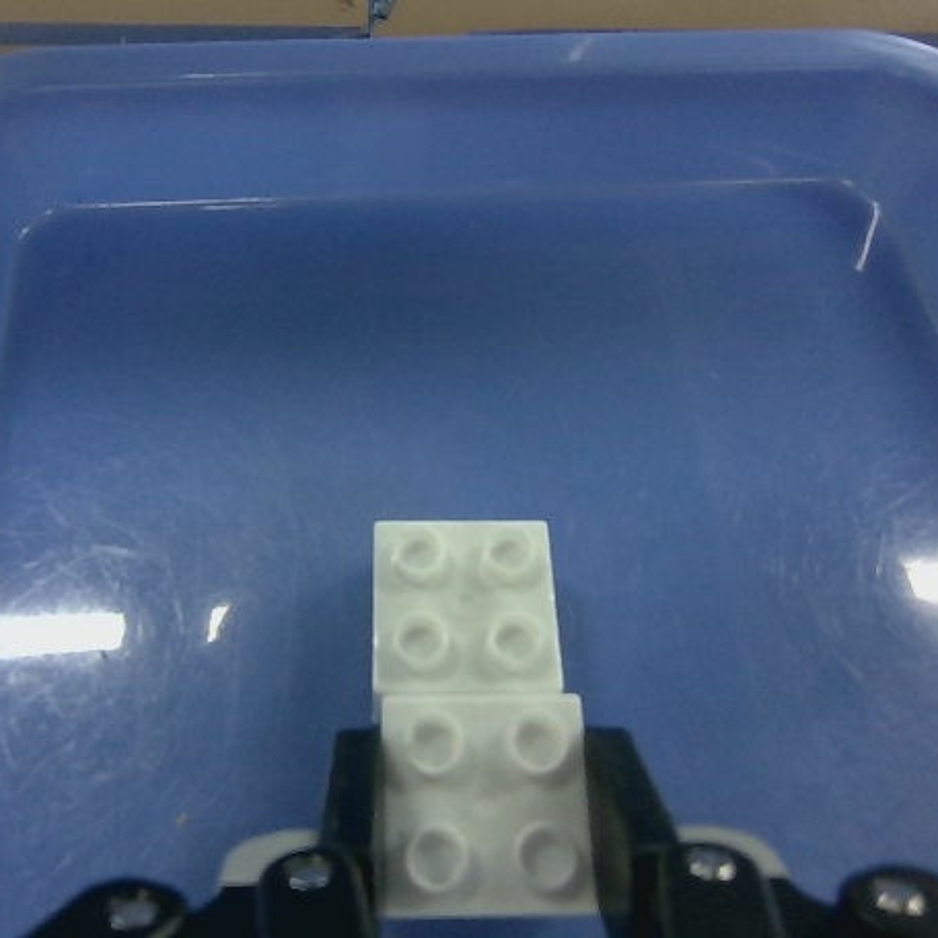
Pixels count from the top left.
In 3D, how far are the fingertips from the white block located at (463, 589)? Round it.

Around 0.03 metres

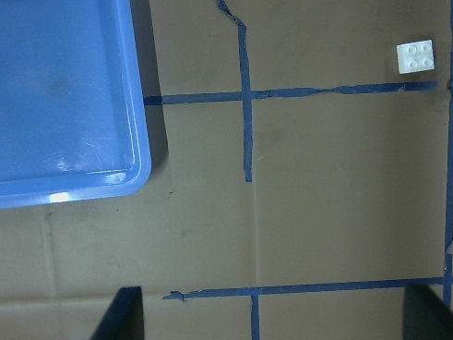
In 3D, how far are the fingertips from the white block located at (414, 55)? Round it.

Around 0.38 metres

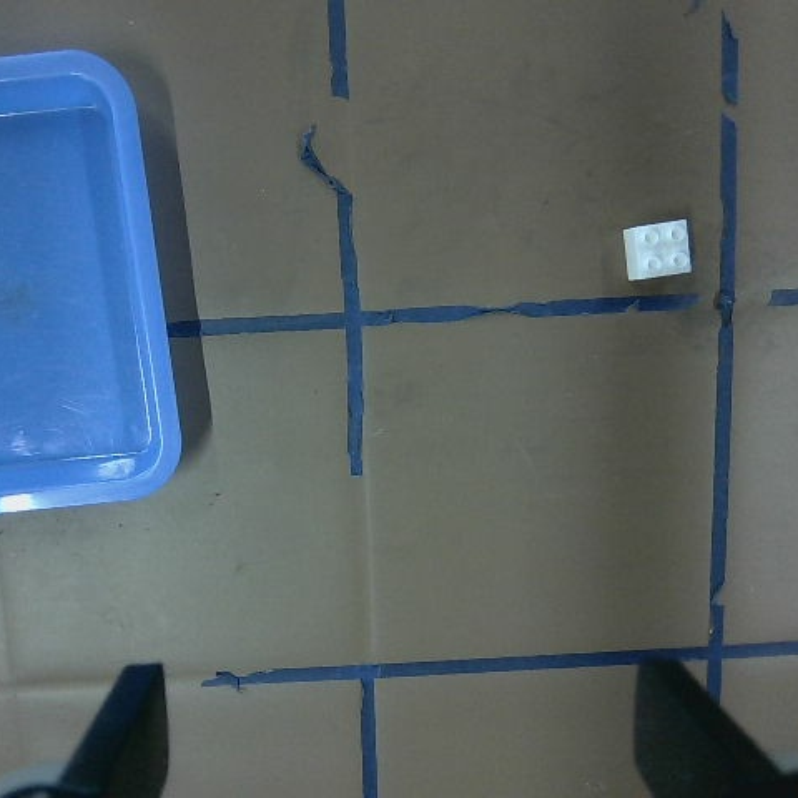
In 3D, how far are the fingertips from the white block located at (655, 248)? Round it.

Around 0.38 metres

